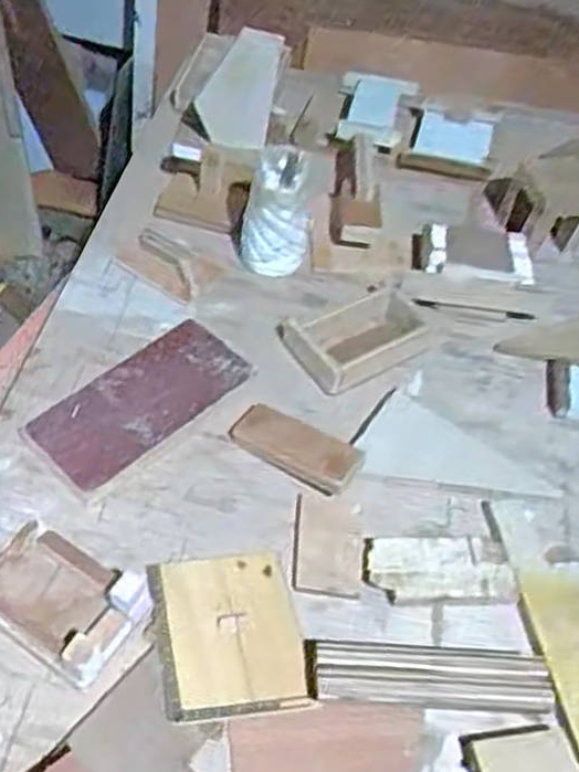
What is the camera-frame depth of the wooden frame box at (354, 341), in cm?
74.4
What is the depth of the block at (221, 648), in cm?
57.2
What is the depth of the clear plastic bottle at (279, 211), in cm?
78.2
